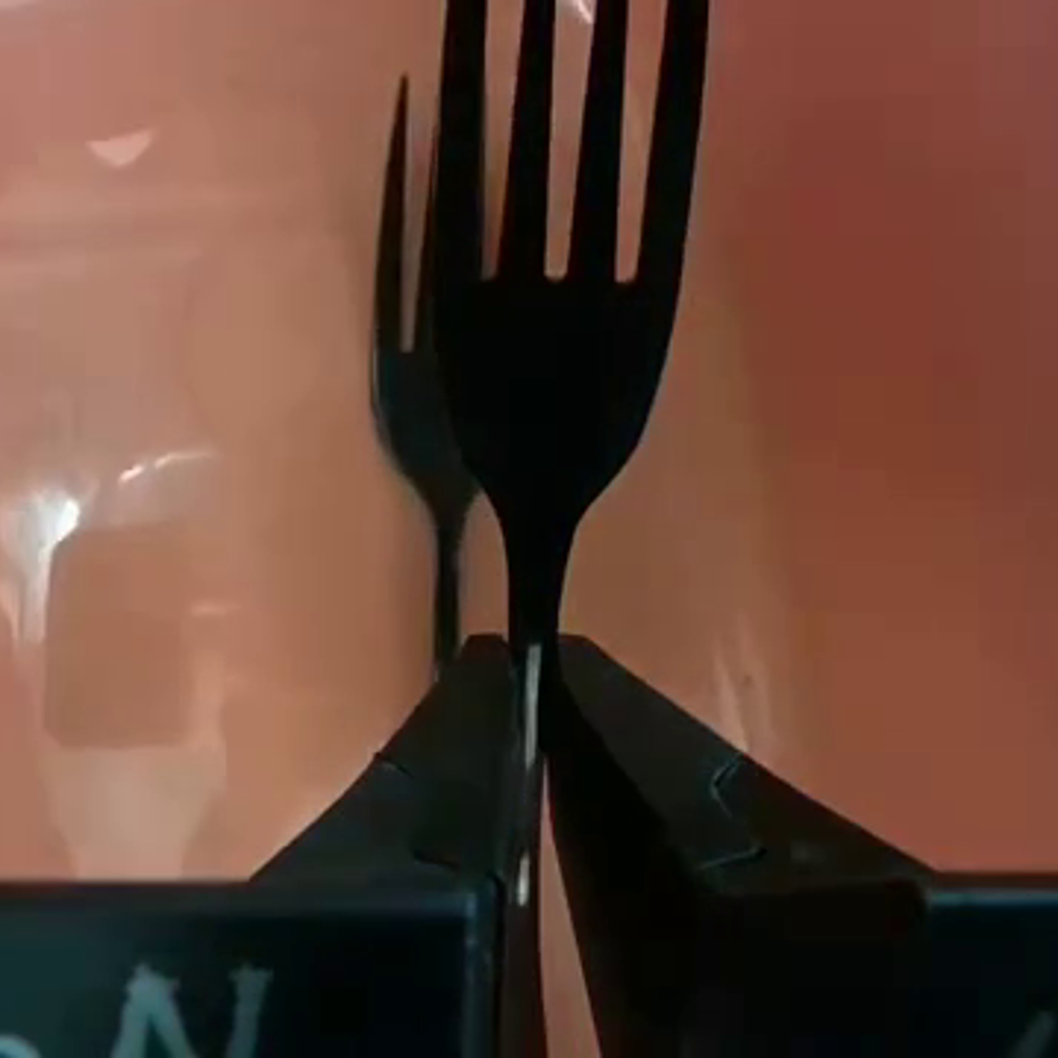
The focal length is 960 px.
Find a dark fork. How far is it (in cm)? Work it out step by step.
Position in the image: (551, 342)
Endpoints: (440, 351), (663, 364)
Size in pixels = sqrt((663 - 440)**2 + (364 - 351)**2) = 223 px
Actual size ~ 2.5 cm
Distance = focal length * actual size / size in pixels = 960 * 2.5 / 223 = 10.8 cm
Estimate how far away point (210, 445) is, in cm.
14.9
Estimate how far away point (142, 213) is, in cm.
14.5
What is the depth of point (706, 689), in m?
0.159
